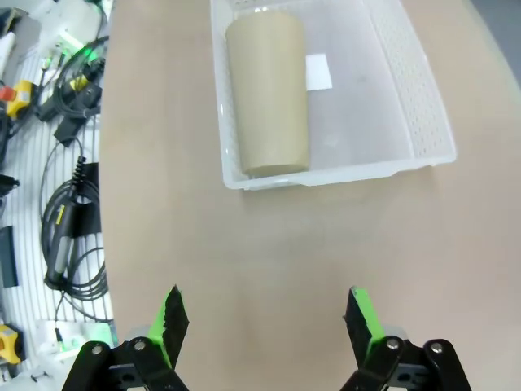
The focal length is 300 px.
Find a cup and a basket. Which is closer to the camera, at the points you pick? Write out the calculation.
Cup: pixel (268, 91), depth ≈ 24.9 cm
Basket: pixel (407, 107), depth ≈ 30.6 cm
Compare the depths: 24.9 < 30.6
Closer: cup
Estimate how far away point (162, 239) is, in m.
0.327
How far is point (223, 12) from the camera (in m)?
0.303
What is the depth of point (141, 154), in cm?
34.7
